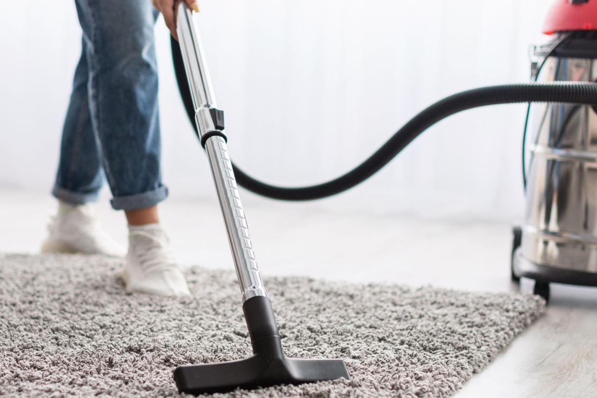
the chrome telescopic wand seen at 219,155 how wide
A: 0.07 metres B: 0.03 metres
B

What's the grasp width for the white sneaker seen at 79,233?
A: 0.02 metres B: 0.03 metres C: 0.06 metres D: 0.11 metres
D

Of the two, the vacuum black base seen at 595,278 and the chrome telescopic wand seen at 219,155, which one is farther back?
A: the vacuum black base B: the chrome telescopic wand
A

